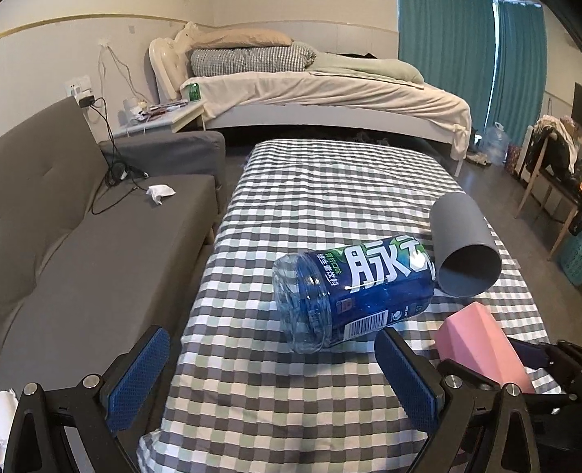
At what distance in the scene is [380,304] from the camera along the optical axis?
149mm

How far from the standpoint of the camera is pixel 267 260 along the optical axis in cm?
24.6

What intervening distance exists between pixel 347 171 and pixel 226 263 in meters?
0.250

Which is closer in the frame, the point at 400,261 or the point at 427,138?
the point at 400,261

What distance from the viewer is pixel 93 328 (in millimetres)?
378

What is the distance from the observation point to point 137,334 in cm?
39.2

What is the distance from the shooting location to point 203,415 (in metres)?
0.133

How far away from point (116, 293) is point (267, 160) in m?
0.434

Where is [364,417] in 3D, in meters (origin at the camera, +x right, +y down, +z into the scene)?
(0.054, 0.122, 0.134)

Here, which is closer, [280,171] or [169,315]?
[280,171]

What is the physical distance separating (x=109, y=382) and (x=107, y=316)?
494mm

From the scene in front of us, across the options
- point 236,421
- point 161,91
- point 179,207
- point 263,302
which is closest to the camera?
point 236,421

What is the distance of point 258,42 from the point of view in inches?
52.45

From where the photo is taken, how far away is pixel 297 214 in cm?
30.5

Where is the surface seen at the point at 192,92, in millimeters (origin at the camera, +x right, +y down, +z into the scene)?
(-551, -861, 1210)

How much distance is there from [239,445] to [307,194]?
29.8cm

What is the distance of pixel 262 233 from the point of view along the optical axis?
0.274m

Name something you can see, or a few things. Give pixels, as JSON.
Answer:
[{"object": "cup", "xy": [480, 349]}]
